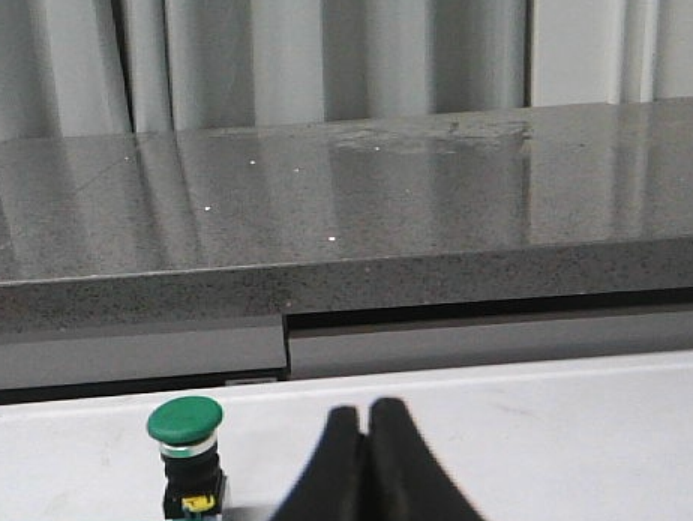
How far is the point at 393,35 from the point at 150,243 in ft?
2.145

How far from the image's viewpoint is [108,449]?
1.631ft

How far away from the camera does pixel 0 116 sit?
110.1 cm

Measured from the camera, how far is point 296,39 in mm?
1089

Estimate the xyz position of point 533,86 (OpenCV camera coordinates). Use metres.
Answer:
(0.284, -0.264, 1.118)

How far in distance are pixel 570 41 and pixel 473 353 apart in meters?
0.696

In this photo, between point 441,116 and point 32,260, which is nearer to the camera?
point 32,260

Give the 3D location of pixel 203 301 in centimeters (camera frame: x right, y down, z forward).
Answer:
(-10.3, 2.9, 53.4)

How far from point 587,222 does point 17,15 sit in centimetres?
88.9

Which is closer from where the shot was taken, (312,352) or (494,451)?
(494,451)

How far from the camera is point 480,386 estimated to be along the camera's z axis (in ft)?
1.764

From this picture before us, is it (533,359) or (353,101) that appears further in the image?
(353,101)

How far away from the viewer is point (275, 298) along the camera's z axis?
53.4 centimetres

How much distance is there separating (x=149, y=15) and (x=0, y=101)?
258 mm

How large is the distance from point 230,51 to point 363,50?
20.2cm

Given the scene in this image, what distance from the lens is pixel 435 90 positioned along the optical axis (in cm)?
111.8

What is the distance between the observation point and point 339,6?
108.2 centimetres

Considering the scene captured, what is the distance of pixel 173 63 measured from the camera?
1.076m

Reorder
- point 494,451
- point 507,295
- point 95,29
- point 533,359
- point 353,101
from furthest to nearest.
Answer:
1. point 353,101
2. point 95,29
3. point 533,359
4. point 507,295
5. point 494,451

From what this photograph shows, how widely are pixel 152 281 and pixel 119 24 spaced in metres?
0.681

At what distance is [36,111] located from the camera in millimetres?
1129

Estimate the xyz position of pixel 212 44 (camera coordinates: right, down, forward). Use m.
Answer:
(-0.197, -0.317, 1.091)

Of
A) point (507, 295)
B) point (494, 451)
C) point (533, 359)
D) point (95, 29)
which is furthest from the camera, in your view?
point (95, 29)
